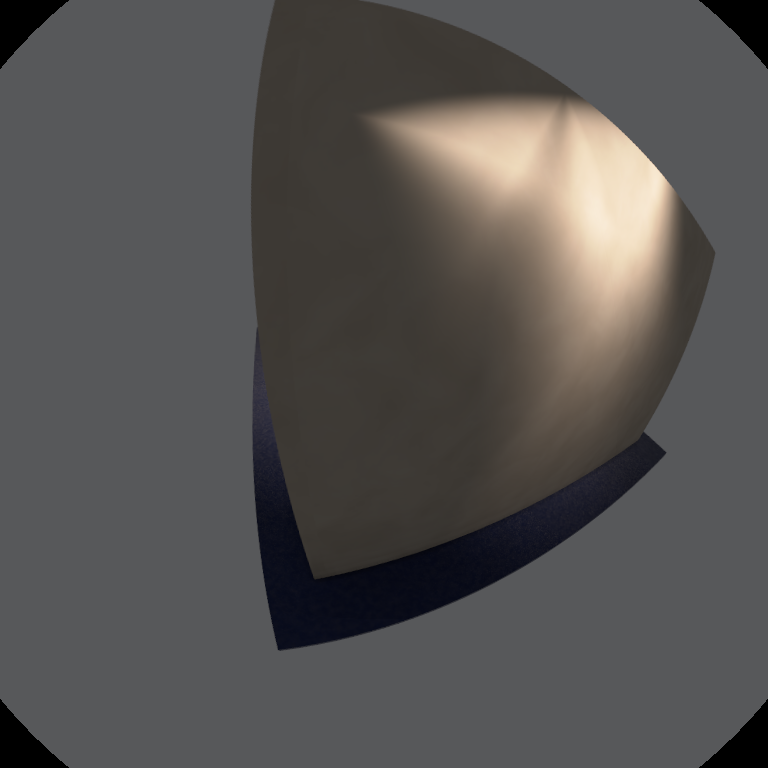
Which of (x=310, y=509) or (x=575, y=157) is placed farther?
(x=310, y=509)

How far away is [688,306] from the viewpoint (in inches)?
64.58

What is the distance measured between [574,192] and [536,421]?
107.5cm

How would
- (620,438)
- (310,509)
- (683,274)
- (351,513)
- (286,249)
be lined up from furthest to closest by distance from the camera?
(620,438) → (683,274) → (351,513) → (310,509) → (286,249)

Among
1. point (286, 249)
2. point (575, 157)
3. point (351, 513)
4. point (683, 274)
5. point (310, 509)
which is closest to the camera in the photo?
point (286, 249)

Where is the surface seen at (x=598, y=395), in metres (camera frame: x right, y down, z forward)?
(1.352, 0.073, 1.552)

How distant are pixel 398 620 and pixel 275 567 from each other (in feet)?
2.732

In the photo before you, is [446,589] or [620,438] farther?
[620,438]

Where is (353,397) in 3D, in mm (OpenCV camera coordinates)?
(-92, 41, 900)

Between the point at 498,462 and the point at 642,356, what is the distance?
1418 mm

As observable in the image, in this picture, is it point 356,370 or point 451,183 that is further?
point 356,370

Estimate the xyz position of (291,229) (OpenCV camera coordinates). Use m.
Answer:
(-0.207, -0.345, 0.586)

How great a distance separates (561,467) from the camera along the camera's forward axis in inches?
75.90

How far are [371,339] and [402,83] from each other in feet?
2.275

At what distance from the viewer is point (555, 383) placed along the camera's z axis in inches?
49.90

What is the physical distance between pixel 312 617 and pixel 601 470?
2909mm

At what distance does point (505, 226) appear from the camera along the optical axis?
29.57 inches

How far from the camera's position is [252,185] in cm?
49.9

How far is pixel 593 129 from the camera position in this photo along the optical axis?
0.612 metres

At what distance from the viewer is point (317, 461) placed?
3.262 feet

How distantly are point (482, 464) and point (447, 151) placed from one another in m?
1.322

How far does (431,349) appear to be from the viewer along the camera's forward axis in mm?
903

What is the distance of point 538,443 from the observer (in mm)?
1527
